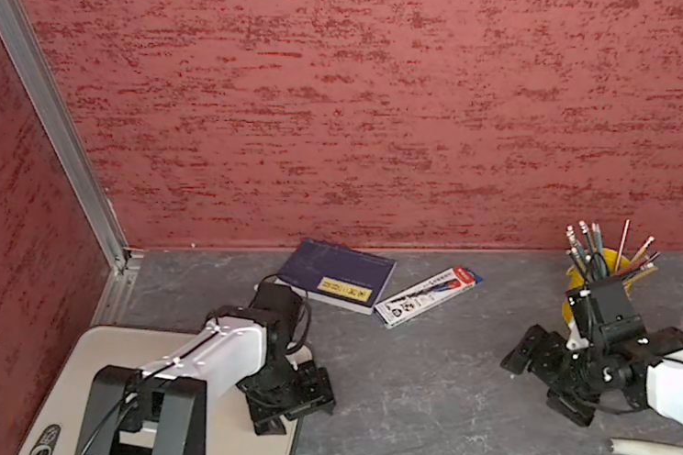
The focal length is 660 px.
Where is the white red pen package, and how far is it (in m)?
(443, 286), 1.162 m
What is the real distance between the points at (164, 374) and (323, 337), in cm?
54.9
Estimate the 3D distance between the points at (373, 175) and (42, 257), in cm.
53.7
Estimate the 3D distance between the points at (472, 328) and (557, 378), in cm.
33.0
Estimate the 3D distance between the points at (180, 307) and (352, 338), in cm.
30.6
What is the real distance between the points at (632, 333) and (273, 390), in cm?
44.7
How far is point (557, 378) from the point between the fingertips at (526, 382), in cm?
11.0
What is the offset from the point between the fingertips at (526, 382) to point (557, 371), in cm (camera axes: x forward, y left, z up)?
-10.8, -1.9, 2.6
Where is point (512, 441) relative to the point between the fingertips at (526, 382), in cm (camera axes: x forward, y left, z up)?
6.7, 0.8, -9.4
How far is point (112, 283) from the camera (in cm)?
124.5
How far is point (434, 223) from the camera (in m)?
1.217
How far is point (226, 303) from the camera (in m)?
1.163
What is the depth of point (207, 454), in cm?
58.3
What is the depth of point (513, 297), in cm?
117.2
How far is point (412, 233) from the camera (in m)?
1.247
